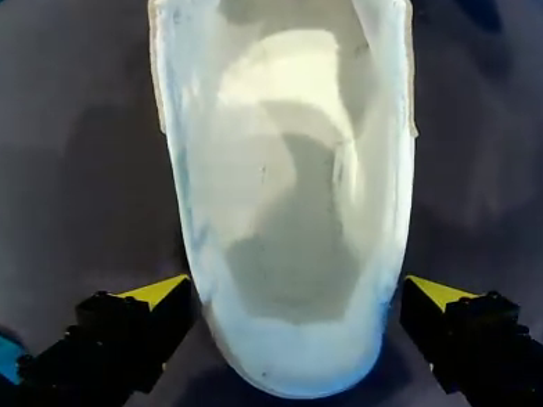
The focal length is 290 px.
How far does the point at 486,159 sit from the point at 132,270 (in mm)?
271

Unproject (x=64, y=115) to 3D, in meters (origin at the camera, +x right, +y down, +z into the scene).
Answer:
(-0.168, -0.063, 0.184)

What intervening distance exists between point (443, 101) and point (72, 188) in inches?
11.14

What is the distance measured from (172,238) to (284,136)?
3.85 inches

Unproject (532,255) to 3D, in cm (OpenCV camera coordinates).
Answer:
(22.3, 5.4, 17.7)

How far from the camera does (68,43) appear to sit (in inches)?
7.15

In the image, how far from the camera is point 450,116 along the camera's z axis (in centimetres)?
17.5

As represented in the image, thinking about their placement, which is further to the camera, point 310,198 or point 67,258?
point 67,258

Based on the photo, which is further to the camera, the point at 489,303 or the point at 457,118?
the point at 457,118

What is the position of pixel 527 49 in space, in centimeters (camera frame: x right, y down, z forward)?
(24.1, -14.0, 16.8)

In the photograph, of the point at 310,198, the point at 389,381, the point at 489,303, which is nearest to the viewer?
the point at 489,303

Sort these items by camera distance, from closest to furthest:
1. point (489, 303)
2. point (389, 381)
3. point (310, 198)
point (489, 303), point (310, 198), point (389, 381)

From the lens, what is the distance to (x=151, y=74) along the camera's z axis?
0.181 metres

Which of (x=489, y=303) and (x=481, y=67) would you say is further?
(x=481, y=67)

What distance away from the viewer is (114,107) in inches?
7.19

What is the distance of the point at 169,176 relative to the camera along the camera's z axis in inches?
7.21

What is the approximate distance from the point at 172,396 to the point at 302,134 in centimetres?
22.2

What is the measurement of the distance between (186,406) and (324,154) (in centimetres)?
22.1

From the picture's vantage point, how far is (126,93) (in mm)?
182

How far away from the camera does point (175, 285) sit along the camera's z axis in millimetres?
106

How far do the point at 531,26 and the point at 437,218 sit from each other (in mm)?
238

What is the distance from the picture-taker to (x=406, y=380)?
185 mm

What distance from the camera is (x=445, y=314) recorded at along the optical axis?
7.0 centimetres
